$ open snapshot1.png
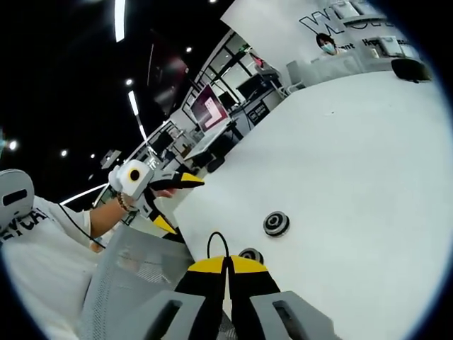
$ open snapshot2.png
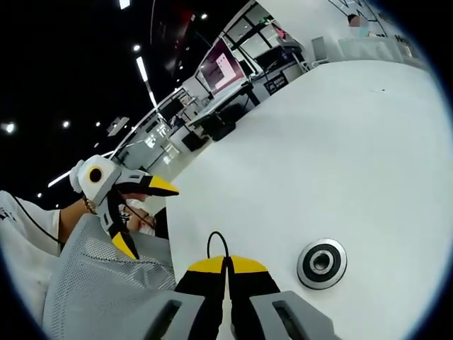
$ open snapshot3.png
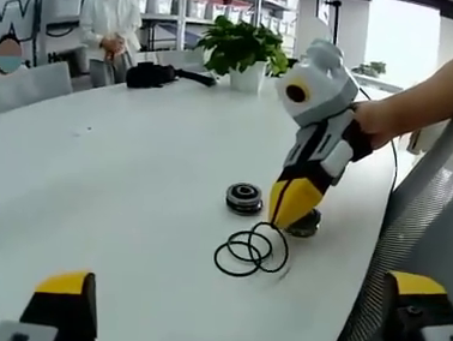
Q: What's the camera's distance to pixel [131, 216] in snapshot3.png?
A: Around 27.7 cm.
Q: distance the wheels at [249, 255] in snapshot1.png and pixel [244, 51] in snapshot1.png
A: Around 367.2 cm.
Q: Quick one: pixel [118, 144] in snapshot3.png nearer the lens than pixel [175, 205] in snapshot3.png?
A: Nope.
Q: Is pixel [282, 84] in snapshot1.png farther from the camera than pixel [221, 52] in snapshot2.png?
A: Yep.
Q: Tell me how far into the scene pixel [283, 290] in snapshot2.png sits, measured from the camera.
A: Around 10.1 cm.
